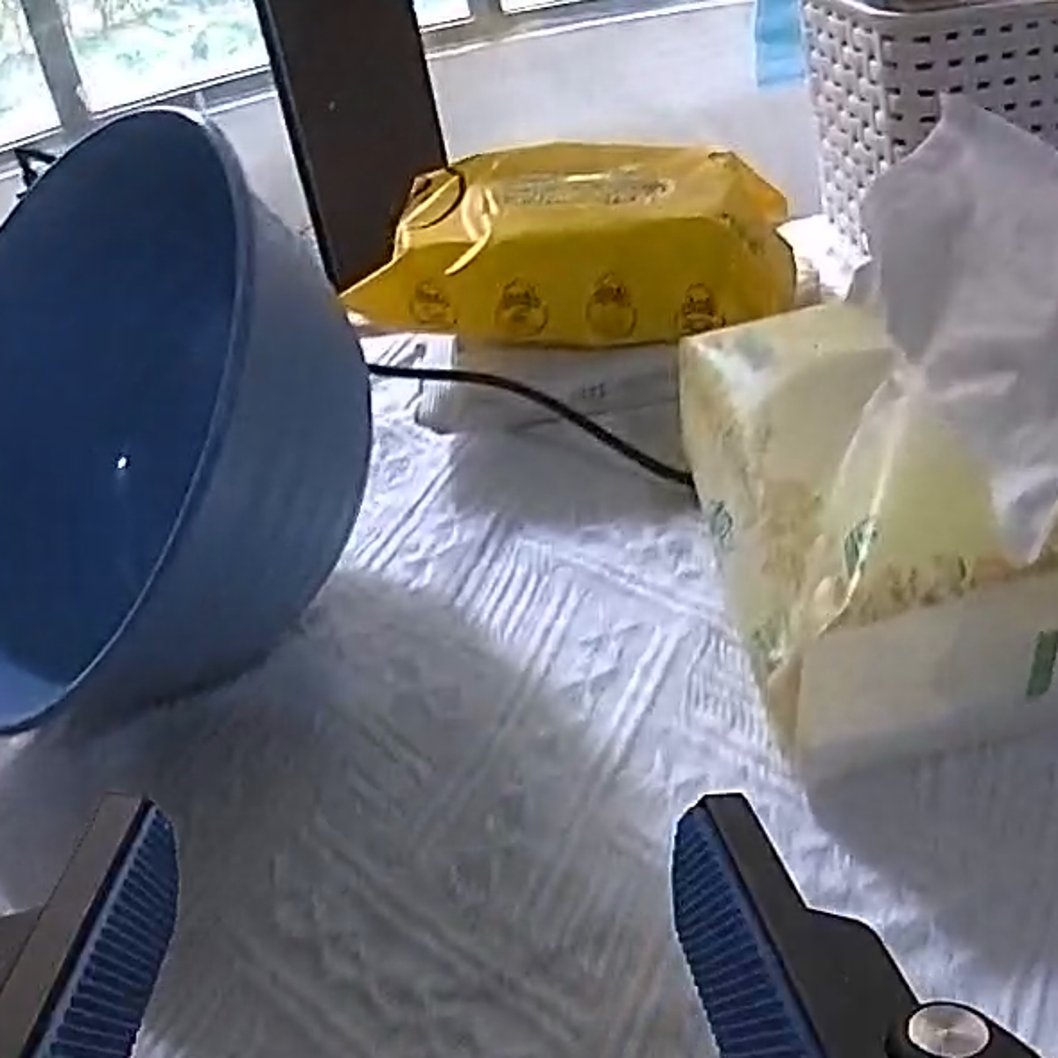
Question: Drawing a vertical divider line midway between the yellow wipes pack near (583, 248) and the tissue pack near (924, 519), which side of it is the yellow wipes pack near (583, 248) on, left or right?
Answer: left

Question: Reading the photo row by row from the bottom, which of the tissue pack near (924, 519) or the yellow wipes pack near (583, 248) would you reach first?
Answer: the tissue pack

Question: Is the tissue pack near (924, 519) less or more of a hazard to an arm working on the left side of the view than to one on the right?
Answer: less

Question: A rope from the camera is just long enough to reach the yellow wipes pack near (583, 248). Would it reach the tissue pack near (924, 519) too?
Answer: yes

